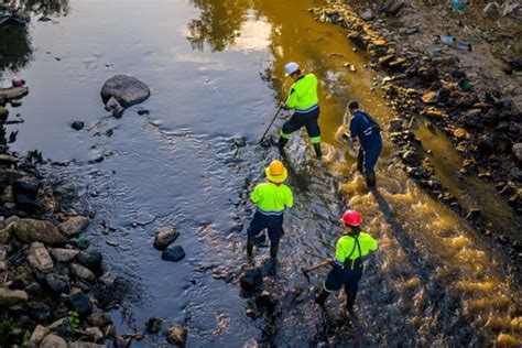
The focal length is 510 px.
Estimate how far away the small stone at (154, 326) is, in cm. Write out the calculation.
Endpoints: (145, 324), (162, 324)
Physical span: about 26.9 cm
Apparent span = 162 - 145 = 17 px
Distance from the camera = focal length * physical span / apparent span = 510 * 26.9 / 17 = 807.0 cm
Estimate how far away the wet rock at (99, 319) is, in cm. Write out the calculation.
Endpoints: (87, 319), (111, 319)
Physical span: about 35.3 cm
Apparent span = 111 - 87 = 24 px
Distance from the camera = focal length * physical span / apparent span = 510 * 35.3 / 24 = 750.1 cm
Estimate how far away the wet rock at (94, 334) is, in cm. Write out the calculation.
Endpoints: (88, 326), (100, 340)
Physical span: about 26.3 cm
Apparent span = sqrt((100 - 88)^2 + (340 - 326)^2) = 18 px
Distance from the camera = focal length * physical span / apparent span = 510 * 26.3 / 18 = 745.2 cm
